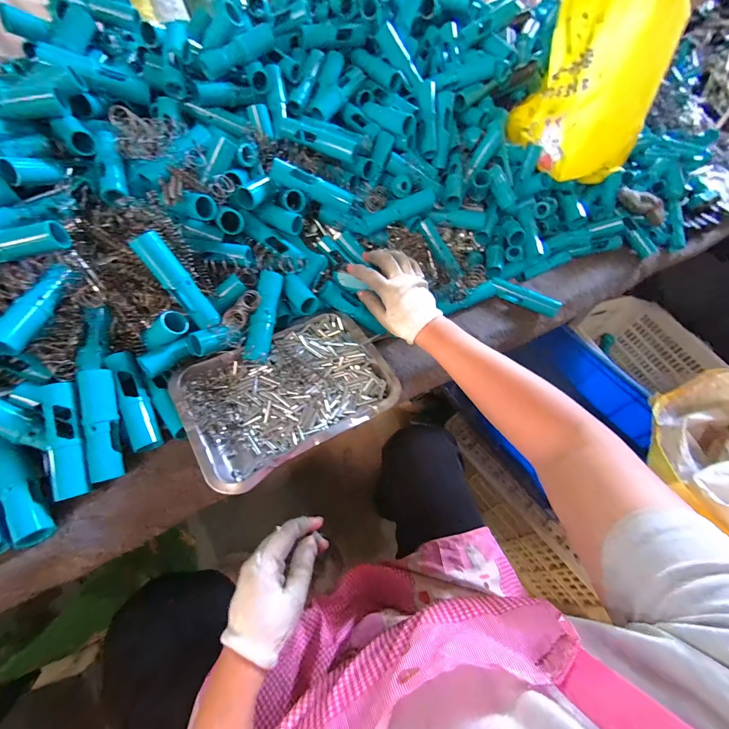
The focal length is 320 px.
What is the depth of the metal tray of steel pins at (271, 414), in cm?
41.3
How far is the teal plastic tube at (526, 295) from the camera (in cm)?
56.1
